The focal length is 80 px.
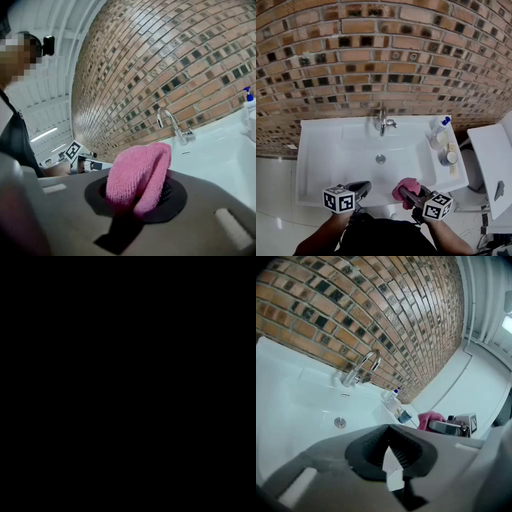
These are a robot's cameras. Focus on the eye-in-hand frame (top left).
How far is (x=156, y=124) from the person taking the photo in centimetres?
52.3

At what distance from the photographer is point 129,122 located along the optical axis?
687 millimetres

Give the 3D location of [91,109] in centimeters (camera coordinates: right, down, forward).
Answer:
(-55.9, -27.6, 110.9)

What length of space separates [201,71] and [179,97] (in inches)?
7.11

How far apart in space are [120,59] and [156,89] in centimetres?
38.8

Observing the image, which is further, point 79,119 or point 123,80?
point 79,119

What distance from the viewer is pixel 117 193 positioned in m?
0.049

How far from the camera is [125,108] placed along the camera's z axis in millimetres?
659

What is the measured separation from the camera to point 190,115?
0.350 m

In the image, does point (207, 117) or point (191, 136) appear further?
point (191, 136)

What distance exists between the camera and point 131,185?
0.051 meters

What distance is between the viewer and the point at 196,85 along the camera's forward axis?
10.49 inches

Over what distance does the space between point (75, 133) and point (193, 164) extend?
12.153 feet

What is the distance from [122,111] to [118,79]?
0.276 meters

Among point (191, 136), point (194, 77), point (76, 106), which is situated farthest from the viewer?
point (76, 106)

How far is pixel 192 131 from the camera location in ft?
1.014

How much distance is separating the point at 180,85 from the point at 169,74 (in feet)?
0.287

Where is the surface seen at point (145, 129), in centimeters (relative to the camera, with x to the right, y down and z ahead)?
(14.0, 1.0, 60.5)

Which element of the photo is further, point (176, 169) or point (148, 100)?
point (148, 100)

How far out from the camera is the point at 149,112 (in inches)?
20.46

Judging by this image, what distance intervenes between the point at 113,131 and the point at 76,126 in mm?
2032

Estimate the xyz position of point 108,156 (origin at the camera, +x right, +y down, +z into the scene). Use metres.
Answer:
(-0.364, 0.527, 1.400)

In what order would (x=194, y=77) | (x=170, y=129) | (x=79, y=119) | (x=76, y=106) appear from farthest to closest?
(x=79, y=119)
(x=76, y=106)
(x=170, y=129)
(x=194, y=77)
